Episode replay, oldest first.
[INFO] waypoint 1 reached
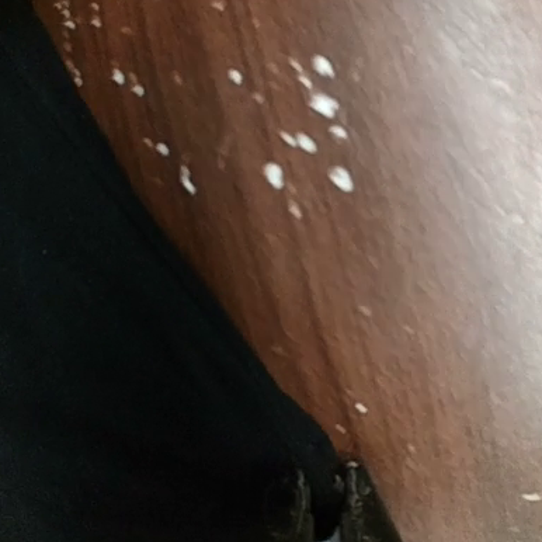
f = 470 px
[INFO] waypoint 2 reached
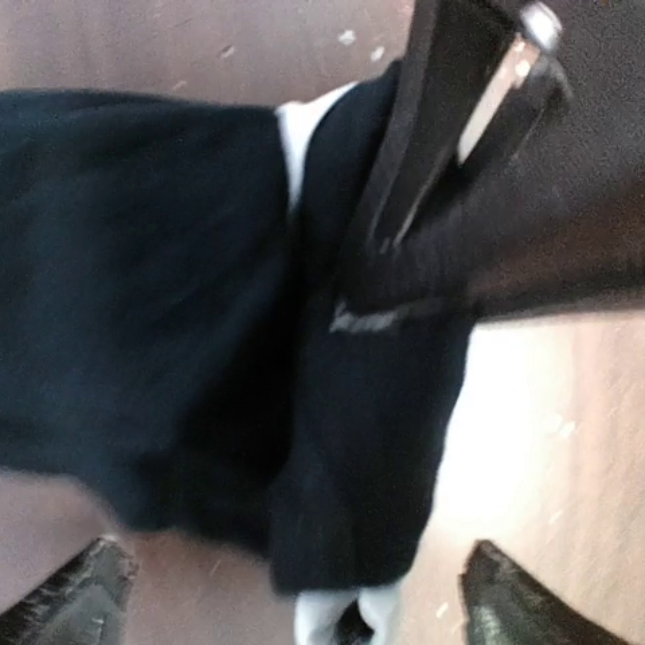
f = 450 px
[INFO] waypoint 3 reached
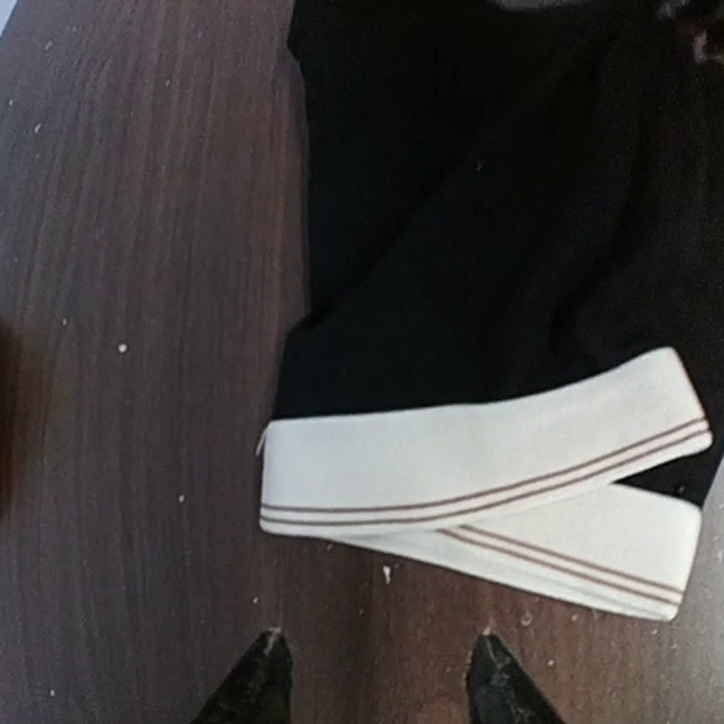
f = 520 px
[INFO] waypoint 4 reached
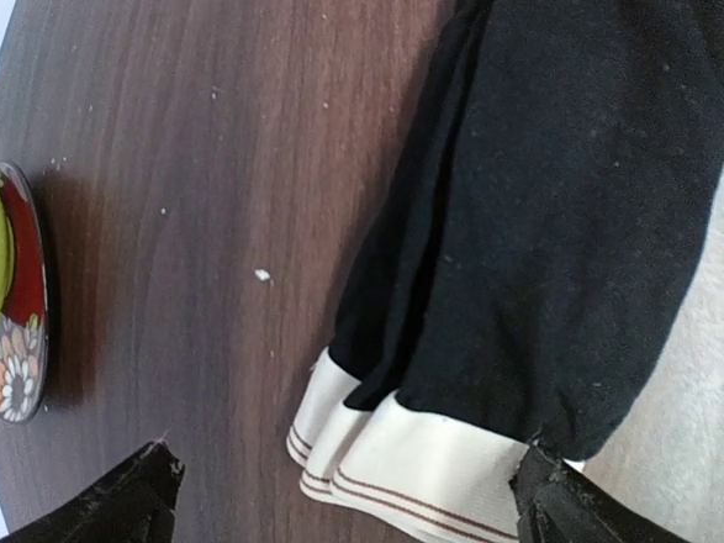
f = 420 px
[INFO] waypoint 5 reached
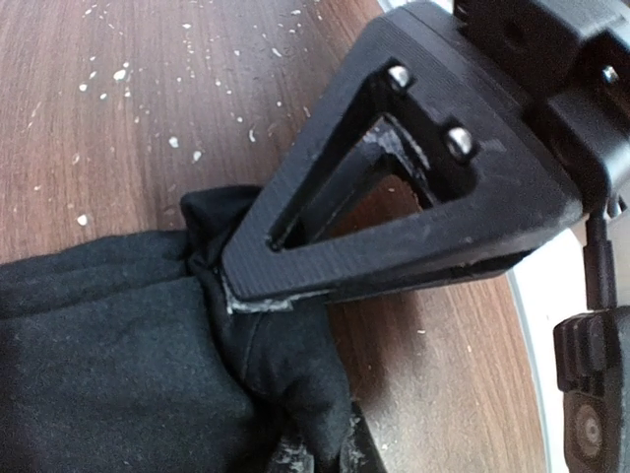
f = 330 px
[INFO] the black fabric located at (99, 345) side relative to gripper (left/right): left
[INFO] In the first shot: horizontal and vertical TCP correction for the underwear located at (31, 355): left 6.9 centimeters / up 2.3 centimeters
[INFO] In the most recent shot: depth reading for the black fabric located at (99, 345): 6.9 centimeters
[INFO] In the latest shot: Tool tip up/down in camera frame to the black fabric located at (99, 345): up
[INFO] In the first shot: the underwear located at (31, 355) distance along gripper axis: 1.1 centimeters
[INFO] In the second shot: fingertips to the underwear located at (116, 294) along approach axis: 2.0 centimeters
